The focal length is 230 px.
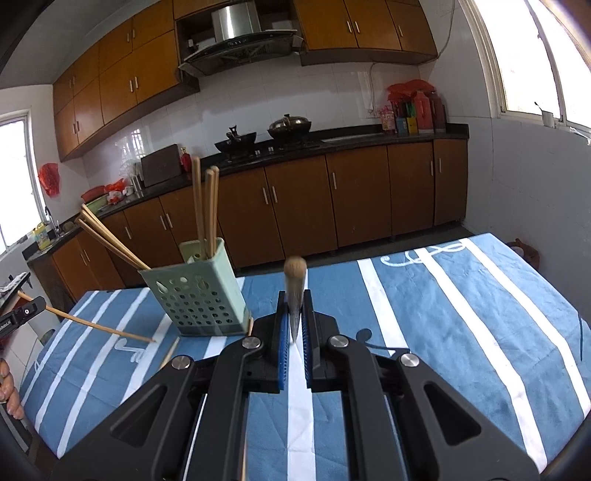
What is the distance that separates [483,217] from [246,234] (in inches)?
69.03

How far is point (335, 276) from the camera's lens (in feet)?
1.35

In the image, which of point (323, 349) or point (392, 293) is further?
point (392, 293)

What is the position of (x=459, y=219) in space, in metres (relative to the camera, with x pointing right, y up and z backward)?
(1.386, 0.173, -1.570)

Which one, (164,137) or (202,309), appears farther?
(164,137)

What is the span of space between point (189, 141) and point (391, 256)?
1.88m

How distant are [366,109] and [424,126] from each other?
52.2 centimetres

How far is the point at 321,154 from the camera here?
4.196 feet

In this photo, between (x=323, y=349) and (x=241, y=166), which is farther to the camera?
(x=241, y=166)

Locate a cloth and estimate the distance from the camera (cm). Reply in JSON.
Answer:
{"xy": [191, 346], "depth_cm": 30.8}

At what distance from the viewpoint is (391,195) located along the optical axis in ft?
4.62

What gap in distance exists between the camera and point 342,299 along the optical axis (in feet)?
1.18

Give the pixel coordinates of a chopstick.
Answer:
[295,270]

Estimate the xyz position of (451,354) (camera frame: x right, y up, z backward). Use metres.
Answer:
(0.197, -0.144, -0.212)

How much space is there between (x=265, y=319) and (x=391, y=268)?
0.36 meters

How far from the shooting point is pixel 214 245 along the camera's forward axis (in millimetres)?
254

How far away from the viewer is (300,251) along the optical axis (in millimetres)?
1560

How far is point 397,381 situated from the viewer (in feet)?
0.20

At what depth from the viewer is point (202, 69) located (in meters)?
1.25
